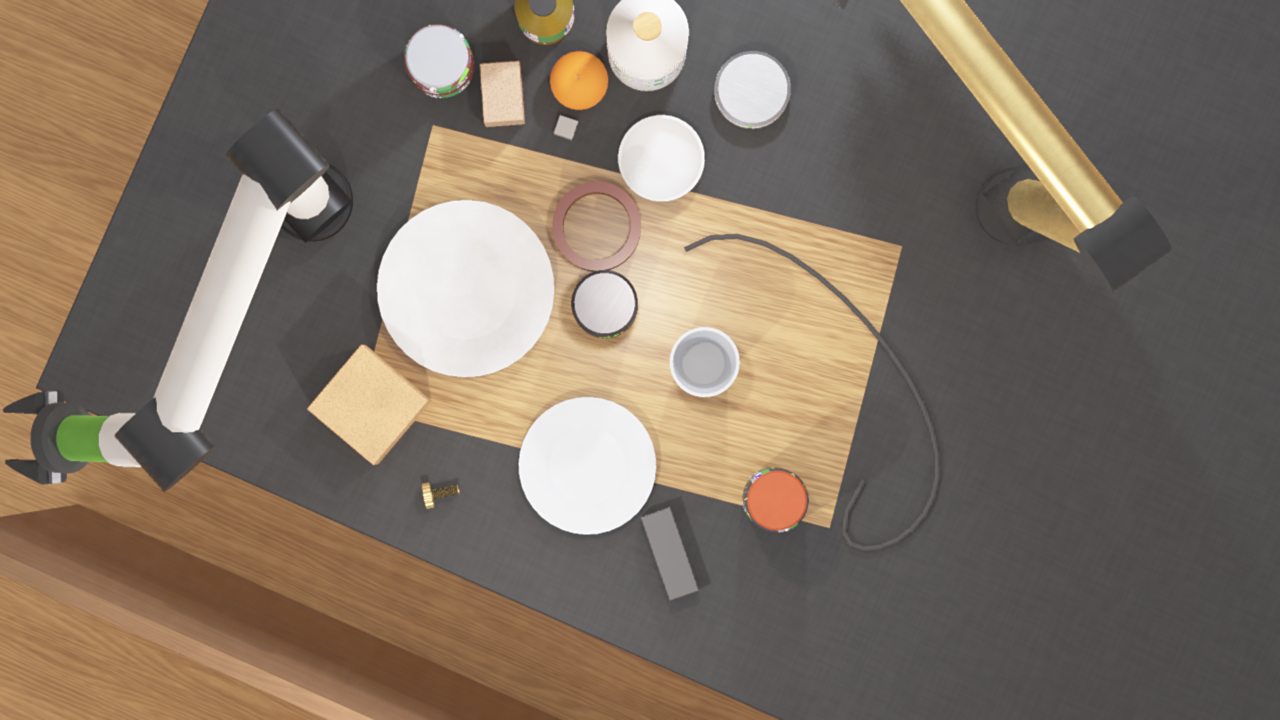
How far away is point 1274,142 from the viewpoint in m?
4.57

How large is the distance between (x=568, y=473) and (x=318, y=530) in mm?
1001

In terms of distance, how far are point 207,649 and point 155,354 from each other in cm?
37.2

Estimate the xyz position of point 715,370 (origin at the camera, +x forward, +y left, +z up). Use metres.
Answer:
(4.566, -0.085, -0.012)

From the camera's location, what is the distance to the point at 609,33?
4.34 meters

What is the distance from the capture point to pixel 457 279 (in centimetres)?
456.7

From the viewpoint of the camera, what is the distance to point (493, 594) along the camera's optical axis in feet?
18.02

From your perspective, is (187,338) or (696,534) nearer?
(187,338)

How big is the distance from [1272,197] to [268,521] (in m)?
1.58

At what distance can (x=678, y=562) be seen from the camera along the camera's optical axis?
4.54 metres

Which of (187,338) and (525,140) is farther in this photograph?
(525,140)

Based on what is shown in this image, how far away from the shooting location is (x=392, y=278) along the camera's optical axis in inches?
179.33

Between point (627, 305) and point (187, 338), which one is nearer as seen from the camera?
point (187, 338)

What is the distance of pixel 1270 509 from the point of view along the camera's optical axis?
4.57 meters

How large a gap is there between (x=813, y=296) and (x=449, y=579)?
1092 mm

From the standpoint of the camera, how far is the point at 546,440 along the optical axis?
4.56 meters

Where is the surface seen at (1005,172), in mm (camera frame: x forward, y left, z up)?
(4538, -410, 210)
